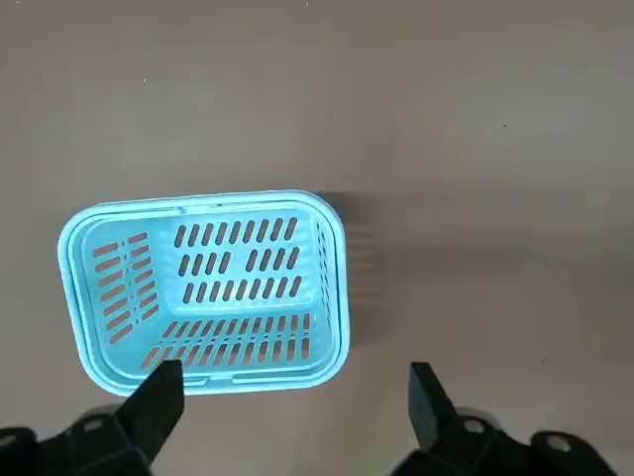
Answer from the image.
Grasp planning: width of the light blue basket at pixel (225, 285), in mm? Approximately 322mm.
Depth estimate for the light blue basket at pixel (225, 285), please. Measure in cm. Approximately 62.2cm.
